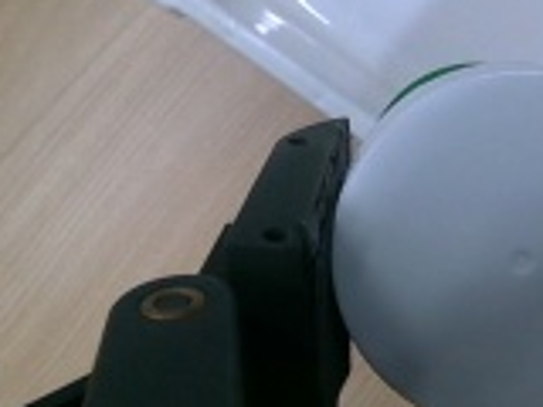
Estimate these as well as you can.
(1) So how far away from us is point x=483, y=401 in this picture in inches? Digits only.
Solution: 3.5
(2) Which of point x=62, y=178 and point x=497, y=374 is at the greater distance from the camera?
Solution: point x=62, y=178
(3) Between point x=456, y=330 and point x=59, y=167, what's closest to the camera?
Solution: point x=456, y=330
(4) what is distance of point x=120, y=130 to the camera
Give it in inches. Digits only.
Solution: 11.8
(5) From the camera, how far is point x=503, y=157 in inches? Digits only.
Solution: 3.2
(6) Straight-line distance, point x=59, y=167 to point x=456, y=330 in inches? Digits only.
Solution: 9.7
(7) How far is point x=503, y=157 away from point x=497, y=374 in inches? Digits only.
Solution: 1.0
